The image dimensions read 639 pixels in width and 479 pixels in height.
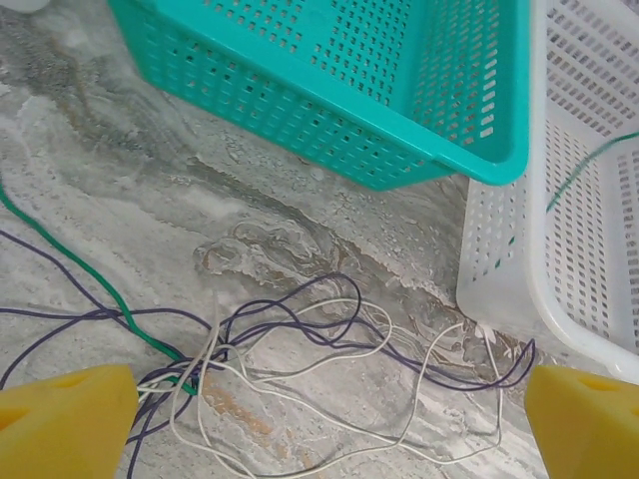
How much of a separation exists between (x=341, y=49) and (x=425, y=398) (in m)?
0.29

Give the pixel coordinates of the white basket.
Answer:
(498, 258)

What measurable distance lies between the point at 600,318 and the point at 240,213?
13.38 inches

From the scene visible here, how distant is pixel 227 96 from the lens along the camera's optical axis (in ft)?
0.75

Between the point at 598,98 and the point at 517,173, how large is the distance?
0.30 metres

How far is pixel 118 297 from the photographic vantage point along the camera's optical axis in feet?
0.65

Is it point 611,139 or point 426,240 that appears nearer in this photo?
point 426,240

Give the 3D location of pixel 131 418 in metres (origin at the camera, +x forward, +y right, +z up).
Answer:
(0.093, -0.046, -0.043)

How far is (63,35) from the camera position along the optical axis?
242mm

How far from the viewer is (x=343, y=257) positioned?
27.5cm

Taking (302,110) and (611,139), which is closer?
(302,110)

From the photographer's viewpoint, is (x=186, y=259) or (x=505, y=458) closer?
(x=186, y=259)

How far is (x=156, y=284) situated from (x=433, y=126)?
0.728 feet

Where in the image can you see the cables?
(300, 324)

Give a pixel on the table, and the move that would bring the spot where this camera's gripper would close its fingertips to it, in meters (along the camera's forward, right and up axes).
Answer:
[120, 179], offset (0.136, -0.121, 0.071)

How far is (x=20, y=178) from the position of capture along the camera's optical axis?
20.8 centimetres

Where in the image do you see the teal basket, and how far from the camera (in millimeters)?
[330,91], 177 millimeters

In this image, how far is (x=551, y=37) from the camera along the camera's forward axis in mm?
379

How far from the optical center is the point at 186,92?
0.799 ft

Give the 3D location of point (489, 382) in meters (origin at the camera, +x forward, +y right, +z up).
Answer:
(0.293, 0.124, -0.107)

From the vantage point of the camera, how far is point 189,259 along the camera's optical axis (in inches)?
9.09
